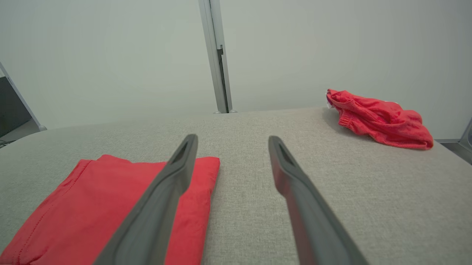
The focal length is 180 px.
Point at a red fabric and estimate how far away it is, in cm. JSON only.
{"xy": [374, 117], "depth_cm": 29.4}
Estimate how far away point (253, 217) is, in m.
0.203
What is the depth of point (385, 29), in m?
0.579
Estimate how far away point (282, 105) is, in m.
0.750
